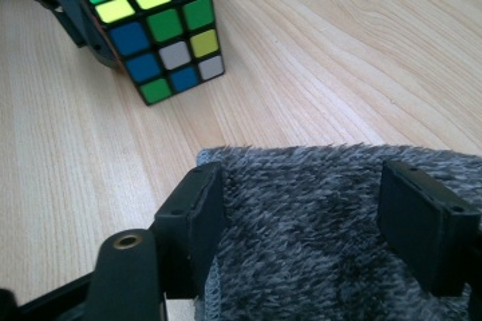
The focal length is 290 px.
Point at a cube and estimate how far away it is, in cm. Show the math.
Pixel: (159, 32)
Edge pixels: (114, 53), (217, 35)
Apparent size = √((217 - 114)² + (53 - 35)²) = 105 px
Physical size ≈ 5.7 cm
Depth = focal length · physical size / apparent size = 290 · 5.7 / 105 = 15.7 cm
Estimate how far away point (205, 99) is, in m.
0.185
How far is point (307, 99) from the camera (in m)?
0.185
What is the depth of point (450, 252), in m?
0.065
